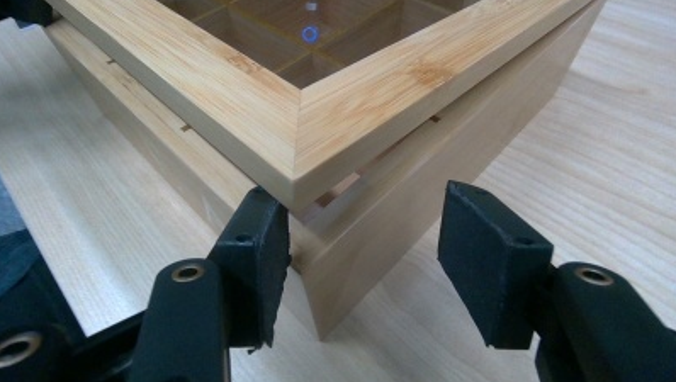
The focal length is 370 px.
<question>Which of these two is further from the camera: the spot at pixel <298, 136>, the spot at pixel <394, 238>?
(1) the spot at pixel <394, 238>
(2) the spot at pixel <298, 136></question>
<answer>(1)</answer>
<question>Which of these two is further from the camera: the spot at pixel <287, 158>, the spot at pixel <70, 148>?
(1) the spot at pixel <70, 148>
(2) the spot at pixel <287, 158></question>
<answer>(1)</answer>
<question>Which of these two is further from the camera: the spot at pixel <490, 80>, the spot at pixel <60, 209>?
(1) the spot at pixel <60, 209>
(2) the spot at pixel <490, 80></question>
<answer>(1)</answer>
